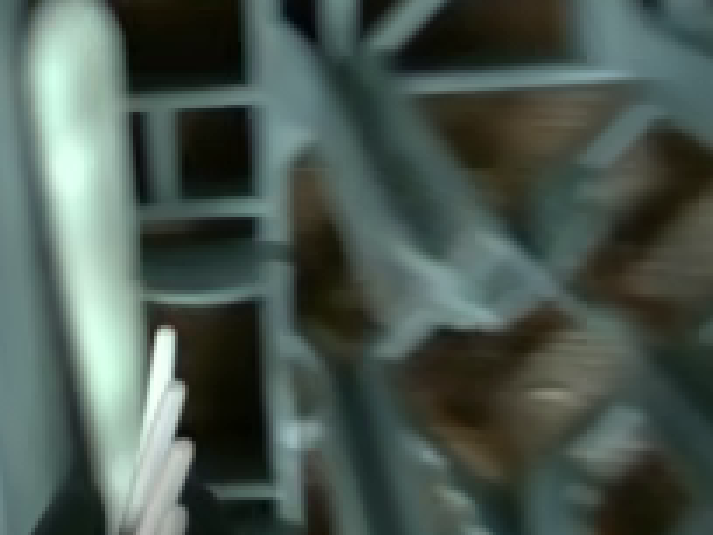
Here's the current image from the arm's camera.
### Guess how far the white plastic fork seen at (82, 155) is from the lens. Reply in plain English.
15.5 centimeters, roughly.

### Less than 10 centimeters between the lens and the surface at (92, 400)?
Nope.

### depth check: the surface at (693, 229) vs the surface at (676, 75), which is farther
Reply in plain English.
The farther one is the surface at (693, 229).

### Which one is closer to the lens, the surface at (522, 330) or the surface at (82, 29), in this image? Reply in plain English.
That would be the surface at (82, 29).

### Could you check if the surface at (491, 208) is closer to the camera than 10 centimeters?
Nope.

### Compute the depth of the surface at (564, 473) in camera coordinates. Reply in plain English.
The camera is 21.2 centimeters from the surface at (564, 473).

